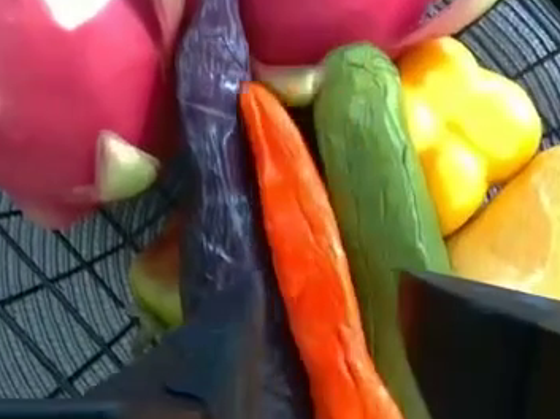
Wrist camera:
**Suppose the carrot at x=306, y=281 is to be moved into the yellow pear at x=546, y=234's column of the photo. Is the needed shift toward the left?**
No

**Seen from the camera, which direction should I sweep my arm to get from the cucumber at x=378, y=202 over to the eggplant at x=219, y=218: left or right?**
Left

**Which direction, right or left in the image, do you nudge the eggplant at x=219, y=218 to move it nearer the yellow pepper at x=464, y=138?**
Right

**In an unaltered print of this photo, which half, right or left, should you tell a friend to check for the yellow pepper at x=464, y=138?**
Right

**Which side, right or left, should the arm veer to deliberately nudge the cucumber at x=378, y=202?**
Right

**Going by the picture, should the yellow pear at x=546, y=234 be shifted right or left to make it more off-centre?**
Right

